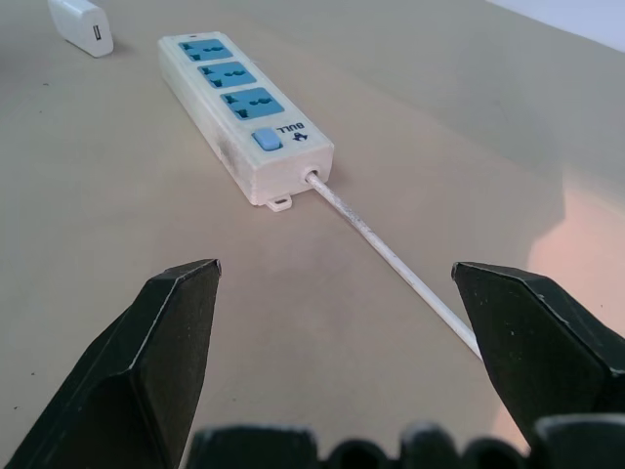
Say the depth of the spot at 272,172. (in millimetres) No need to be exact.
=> It's 224 millimeters away.
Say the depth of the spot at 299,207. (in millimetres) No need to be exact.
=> It's 257 millimeters away.
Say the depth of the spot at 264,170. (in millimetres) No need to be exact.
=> It's 219 millimeters away.
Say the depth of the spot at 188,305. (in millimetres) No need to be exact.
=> It's 79 millimeters away.
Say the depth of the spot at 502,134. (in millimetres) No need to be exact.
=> It's 360 millimeters away.
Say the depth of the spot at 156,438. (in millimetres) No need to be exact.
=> It's 63 millimeters away.
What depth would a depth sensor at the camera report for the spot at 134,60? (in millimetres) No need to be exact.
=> Its depth is about 350 millimeters.
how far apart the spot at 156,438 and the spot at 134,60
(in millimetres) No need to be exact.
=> ~370 millimeters
